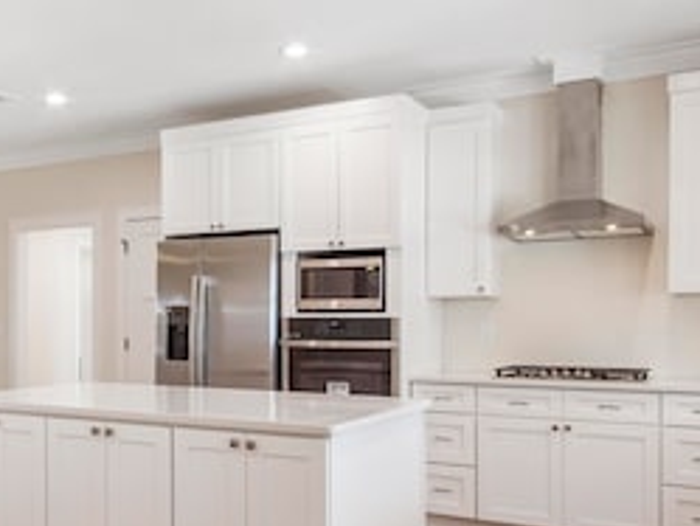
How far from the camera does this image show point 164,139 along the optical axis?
559 centimetres

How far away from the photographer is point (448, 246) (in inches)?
204

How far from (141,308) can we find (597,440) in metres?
3.52

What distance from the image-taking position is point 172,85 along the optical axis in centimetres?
512

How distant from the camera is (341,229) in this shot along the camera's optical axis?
504 centimetres

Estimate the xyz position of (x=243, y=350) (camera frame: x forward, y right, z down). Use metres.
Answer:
(5.23, -0.69, 0.55)

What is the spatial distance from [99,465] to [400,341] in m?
2.26

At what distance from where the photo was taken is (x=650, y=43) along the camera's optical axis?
4672mm

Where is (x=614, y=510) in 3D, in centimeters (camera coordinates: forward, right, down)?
(441, 130, 125)

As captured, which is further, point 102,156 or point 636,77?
point 102,156

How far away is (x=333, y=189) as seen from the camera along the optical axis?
16.6 feet

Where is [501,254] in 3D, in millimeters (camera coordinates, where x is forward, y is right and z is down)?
(5232, 883, -47)

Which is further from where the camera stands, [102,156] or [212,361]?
[102,156]

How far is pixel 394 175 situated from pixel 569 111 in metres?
1.02

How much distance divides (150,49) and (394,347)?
7.07ft

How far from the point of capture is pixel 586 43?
4.63m

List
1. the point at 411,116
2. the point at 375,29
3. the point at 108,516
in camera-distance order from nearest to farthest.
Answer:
the point at 108,516 → the point at 375,29 → the point at 411,116

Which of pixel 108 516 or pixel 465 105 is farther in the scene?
pixel 465 105

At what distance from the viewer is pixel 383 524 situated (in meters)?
3.02

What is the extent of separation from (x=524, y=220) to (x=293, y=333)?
150 cm

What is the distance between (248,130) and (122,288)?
1973 mm

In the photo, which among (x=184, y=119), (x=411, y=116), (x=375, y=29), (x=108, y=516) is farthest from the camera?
(x=184, y=119)

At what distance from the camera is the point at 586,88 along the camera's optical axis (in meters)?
4.86
